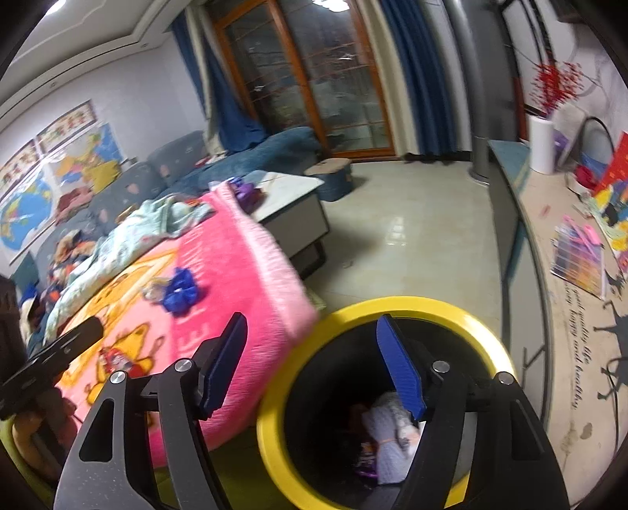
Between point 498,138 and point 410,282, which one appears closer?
point 410,282

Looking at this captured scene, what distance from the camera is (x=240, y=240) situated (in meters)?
0.431

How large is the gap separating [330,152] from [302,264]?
178.8cm

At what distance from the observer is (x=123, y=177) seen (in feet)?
6.639

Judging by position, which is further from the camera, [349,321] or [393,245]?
[393,245]

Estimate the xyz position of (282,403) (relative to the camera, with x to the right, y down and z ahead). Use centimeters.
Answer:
(-3.3, 16.2, 23.2)

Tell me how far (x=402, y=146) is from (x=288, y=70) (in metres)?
1.444

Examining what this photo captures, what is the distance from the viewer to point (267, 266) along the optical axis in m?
0.332

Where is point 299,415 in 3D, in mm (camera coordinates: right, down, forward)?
(-16, 195, 251)

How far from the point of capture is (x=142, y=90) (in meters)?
2.080

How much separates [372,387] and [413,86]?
1.869m

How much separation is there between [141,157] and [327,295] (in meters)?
3.003

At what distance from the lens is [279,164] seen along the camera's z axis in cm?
184.9

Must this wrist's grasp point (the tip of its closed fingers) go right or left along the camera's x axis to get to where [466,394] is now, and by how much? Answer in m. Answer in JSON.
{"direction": "right", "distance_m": 0.051}

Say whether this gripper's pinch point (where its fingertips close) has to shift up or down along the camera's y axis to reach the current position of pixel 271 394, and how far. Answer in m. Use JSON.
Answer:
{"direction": "down", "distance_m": 0.115}

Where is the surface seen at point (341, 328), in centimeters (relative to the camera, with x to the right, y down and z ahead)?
(3.7, 8.9, 28.9)

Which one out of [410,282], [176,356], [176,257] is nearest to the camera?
[176,356]

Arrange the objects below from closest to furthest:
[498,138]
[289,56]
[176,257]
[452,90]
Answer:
[176,257] → [498,138] → [452,90] → [289,56]

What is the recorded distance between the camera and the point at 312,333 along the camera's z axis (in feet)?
0.930

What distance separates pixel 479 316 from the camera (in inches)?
27.39

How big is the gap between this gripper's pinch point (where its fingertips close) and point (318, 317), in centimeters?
13.9

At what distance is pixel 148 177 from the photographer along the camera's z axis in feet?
7.268

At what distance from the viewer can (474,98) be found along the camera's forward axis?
39.66 inches

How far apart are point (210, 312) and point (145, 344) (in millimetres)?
131

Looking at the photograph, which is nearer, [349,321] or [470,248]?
[349,321]

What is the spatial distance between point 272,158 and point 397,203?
102.3 centimetres

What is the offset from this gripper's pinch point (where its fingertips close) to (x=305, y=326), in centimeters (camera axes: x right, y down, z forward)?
(-0.8, 3.9, 12.5)
